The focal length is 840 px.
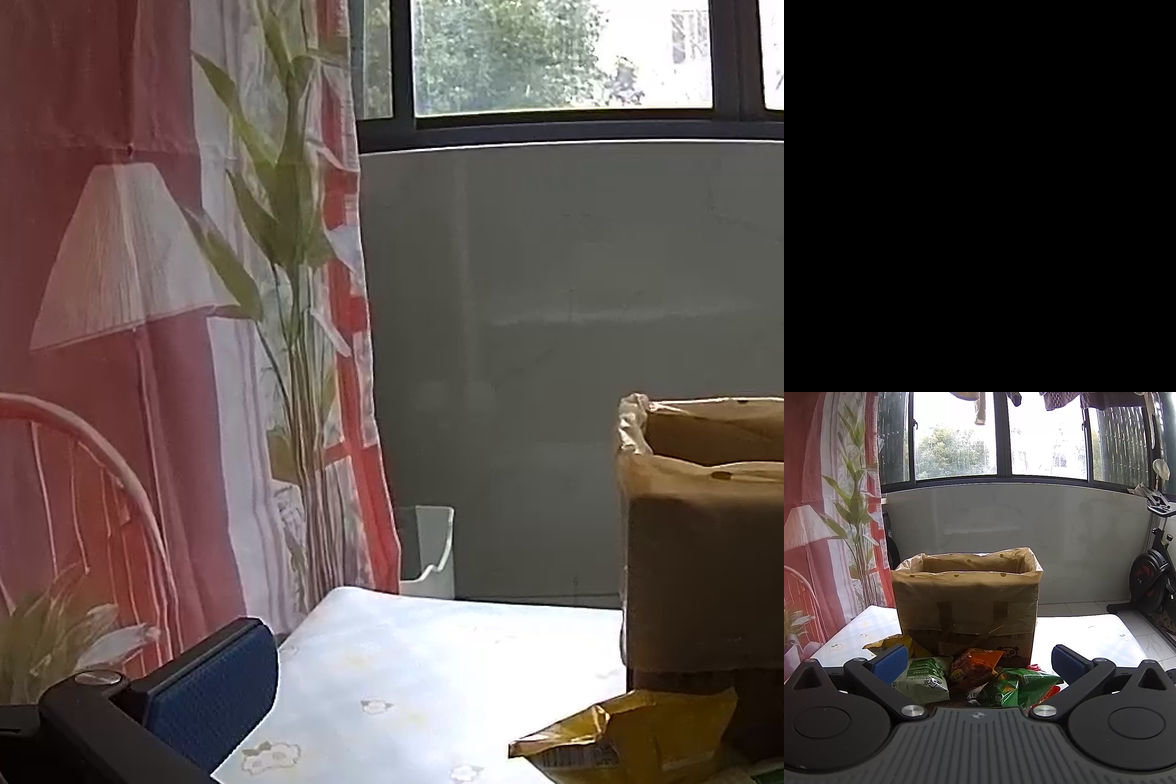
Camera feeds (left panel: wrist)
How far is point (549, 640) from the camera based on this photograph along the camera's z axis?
2.292ft

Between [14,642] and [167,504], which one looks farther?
[167,504]

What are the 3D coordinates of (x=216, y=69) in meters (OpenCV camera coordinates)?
(-0.161, -0.279, 0.688)

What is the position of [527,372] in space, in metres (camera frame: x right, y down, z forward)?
(0.278, -0.041, 1.707)

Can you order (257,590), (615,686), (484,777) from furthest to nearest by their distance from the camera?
(257,590)
(615,686)
(484,777)

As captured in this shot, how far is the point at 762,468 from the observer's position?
16.34 inches

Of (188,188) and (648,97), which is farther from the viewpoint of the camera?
(648,97)

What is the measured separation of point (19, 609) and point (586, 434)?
55.14 inches

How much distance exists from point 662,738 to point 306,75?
0.74 m

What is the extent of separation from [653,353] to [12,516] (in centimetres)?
141.3

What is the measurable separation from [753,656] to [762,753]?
76mm

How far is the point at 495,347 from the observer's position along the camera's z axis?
5.602 ft

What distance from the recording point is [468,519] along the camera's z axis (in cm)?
181.1

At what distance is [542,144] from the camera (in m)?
1.60

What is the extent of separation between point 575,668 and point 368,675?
0.572 feet

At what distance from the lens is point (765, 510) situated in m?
0.41

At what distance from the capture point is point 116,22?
21.60 inches

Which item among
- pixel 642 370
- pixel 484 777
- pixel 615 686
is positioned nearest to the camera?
pixel 484 777

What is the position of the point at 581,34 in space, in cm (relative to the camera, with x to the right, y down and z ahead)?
(38.6, -78.3, 167.3)

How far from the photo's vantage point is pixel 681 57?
1.64 meters

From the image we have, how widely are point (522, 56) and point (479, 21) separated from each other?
12.5cm

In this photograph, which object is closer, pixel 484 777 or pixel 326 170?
pixel 484 777

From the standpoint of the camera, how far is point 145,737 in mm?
85
